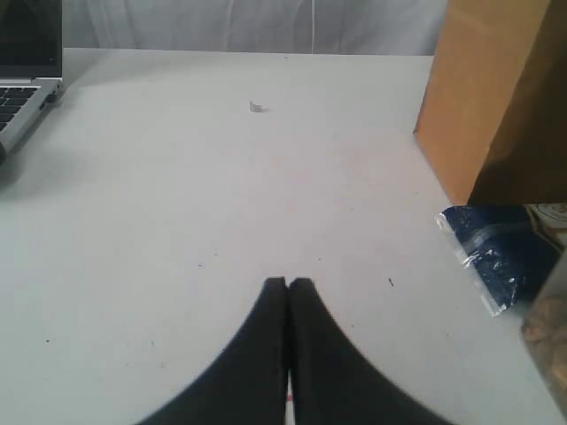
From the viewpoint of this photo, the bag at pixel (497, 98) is 0.324 m away.
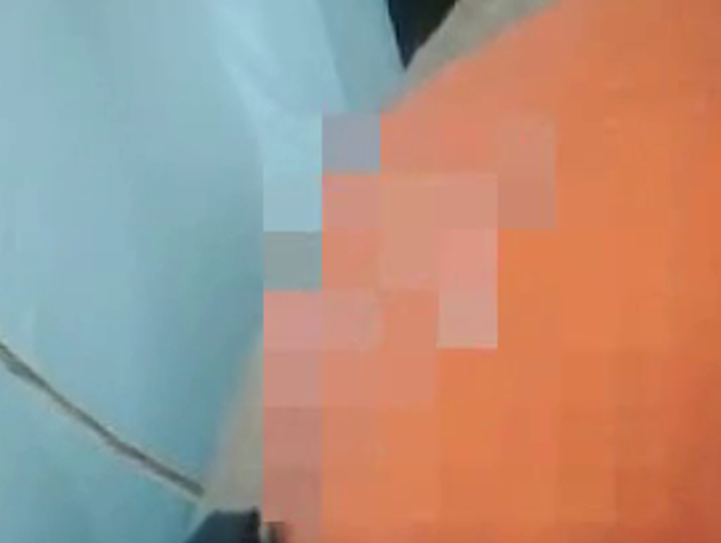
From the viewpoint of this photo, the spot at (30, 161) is 0.623 m away.
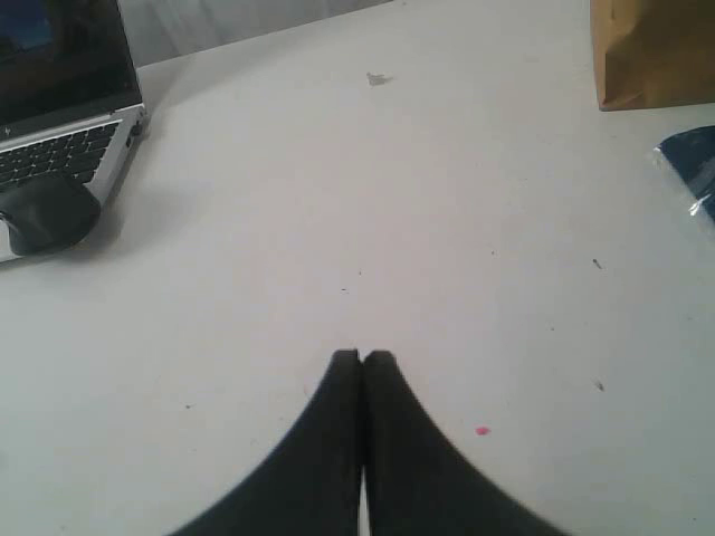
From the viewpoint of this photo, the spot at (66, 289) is 0.326 m away.
